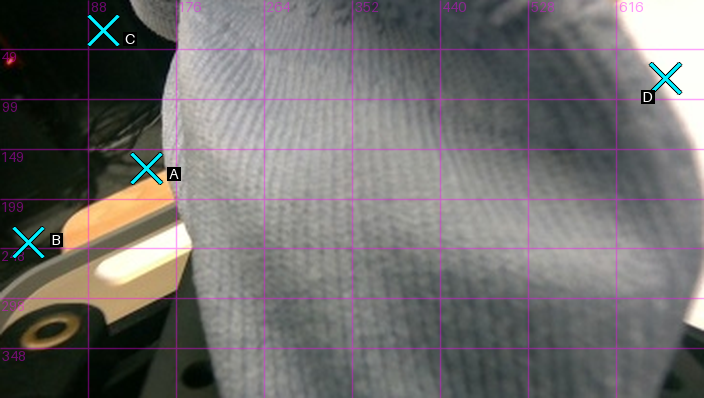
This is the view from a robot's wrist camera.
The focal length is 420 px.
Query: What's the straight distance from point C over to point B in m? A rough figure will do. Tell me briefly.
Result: Around 0.7 m, point to point.
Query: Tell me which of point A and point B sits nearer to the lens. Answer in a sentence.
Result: The closer one is point B.
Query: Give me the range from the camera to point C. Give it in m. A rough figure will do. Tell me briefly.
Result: Approximately 1.4 m.
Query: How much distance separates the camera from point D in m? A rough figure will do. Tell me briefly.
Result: About 0.4 m from the camera.
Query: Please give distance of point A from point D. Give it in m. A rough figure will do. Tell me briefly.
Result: roughly 1.5 m
